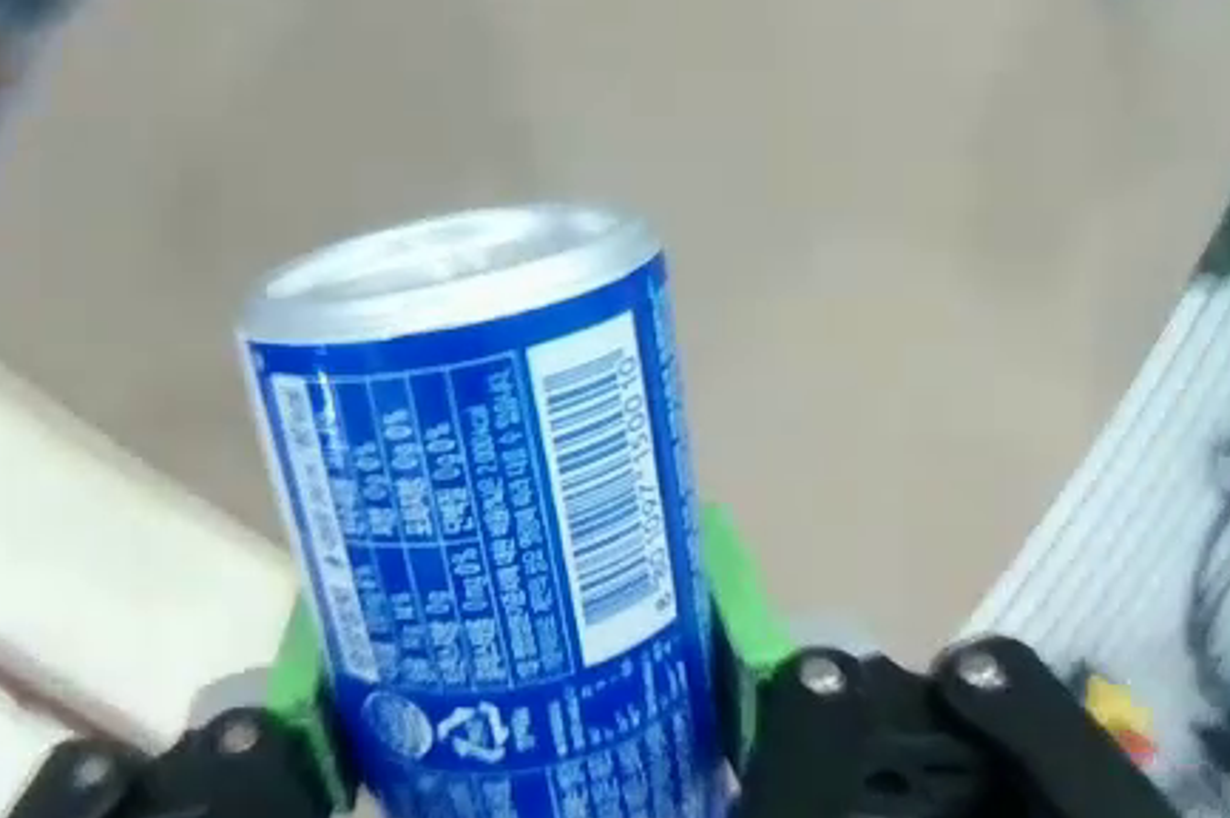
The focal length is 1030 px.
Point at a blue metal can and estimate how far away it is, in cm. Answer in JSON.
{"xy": [478, 512], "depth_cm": 10.3}
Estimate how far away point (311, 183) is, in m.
0.47
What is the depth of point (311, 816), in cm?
9.0
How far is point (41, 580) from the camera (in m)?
0.45
